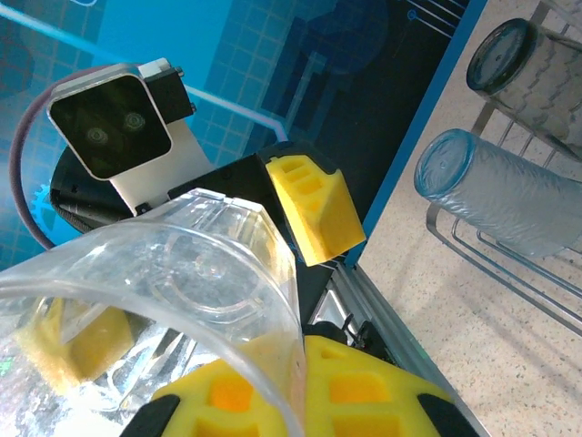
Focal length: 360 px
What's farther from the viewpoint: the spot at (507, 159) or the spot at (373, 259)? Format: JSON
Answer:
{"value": "spot at (373, 259)"}
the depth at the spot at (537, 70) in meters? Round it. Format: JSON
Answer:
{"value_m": 0.28}
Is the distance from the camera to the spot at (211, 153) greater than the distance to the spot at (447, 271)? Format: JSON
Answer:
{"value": true}
